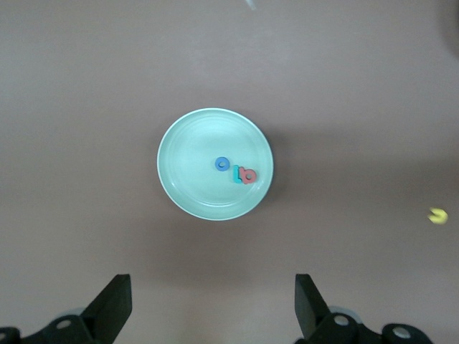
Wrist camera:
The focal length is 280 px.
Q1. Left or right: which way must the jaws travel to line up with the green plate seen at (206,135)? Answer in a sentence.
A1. Measured against the claw, the green plate seen at (206,135) lies left.

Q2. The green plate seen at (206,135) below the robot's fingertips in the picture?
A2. No.

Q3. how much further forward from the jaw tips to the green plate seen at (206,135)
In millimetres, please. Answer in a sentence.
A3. Looking down the gripper's axis, the fingertips are behind the green plate seen at (206,135) by 321 millimetres.

